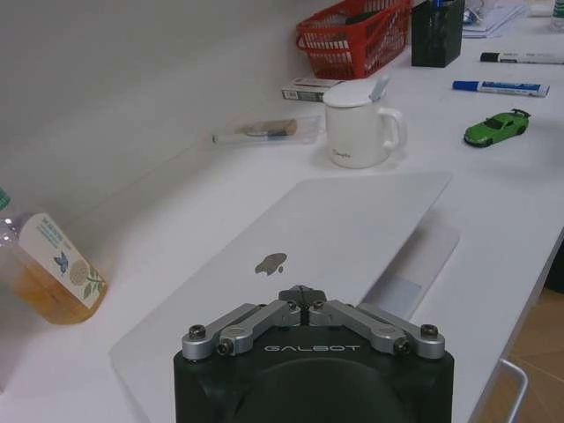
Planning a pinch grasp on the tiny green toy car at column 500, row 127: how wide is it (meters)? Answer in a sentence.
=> Width-wise, the tiny green toy car at column 500, row 127 comes in at 0.035 meters.
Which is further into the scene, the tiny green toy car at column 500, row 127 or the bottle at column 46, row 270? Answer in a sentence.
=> Of the tiny green toy car at column 500, row 127 and the bottle at column 46, row 270, the camera is farther from the tiny green toy car.
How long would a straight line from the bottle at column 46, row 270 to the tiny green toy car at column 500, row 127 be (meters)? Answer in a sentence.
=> distance from the bottle at column 46, row 270 to the tiny green toy car at column 500, row 127 is roughly 0.560 meters
